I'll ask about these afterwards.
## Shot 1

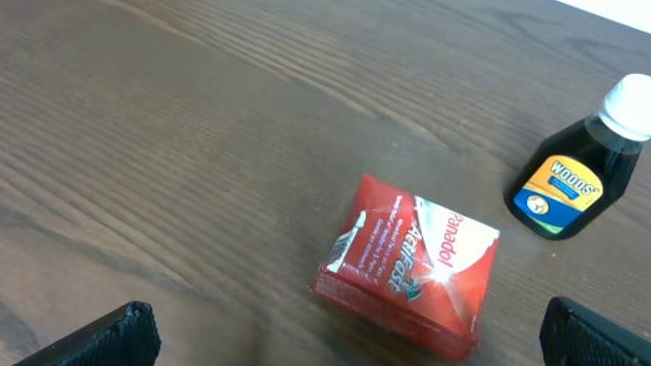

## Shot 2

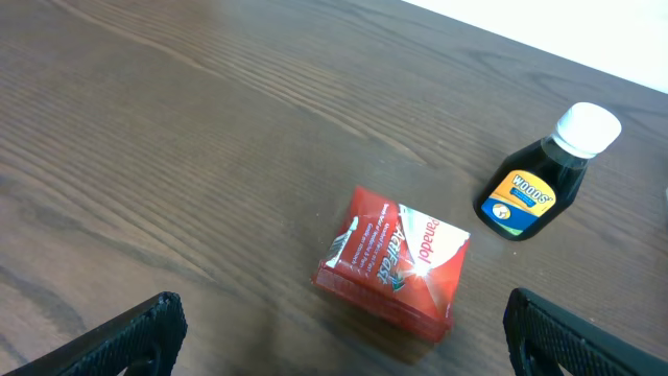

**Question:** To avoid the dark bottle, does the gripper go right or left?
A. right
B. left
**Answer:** B.

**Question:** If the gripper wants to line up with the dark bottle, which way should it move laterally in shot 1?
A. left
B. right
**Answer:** B.

